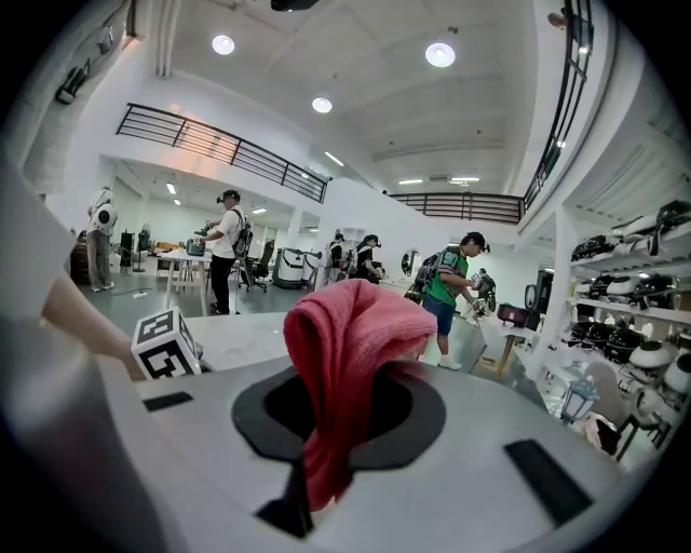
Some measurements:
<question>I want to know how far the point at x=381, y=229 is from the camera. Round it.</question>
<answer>3.6 meters.</answer>
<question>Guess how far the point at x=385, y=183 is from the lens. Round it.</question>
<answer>7.2 meters.</answer>
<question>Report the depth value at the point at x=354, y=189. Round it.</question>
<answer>4.0 meters.</answer>
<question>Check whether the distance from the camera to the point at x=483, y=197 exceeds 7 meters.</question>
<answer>Nope.</answer>
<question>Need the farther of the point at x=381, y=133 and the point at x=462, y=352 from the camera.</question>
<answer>The point at x=381, y=133.</answer>
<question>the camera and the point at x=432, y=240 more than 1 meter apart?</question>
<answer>Yep.</answer>
